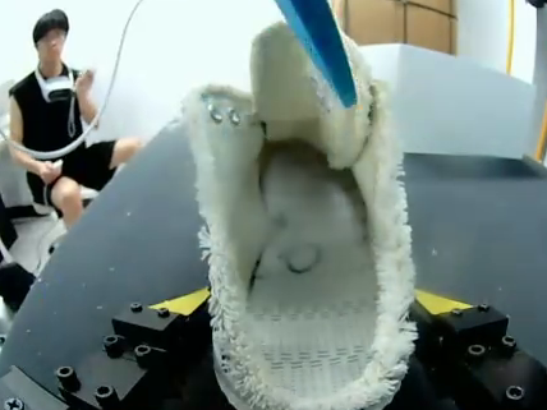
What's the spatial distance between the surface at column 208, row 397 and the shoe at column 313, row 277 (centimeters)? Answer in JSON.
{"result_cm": 7}

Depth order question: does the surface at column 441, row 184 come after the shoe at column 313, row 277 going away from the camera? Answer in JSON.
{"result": true}

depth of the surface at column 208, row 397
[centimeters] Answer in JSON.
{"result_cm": 9}

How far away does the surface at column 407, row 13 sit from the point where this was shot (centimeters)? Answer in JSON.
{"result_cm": 108}

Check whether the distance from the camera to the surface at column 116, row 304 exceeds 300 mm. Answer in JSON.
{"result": false}

